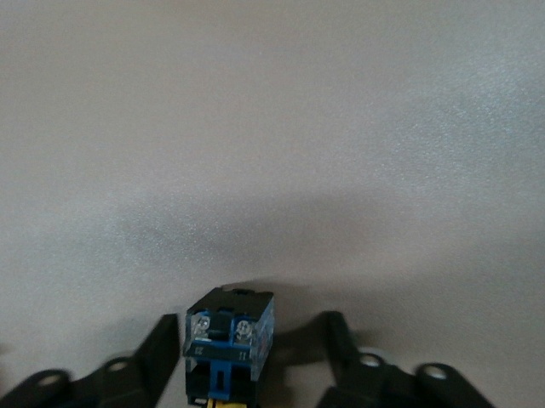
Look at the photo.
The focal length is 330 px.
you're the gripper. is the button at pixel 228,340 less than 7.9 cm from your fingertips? Yep
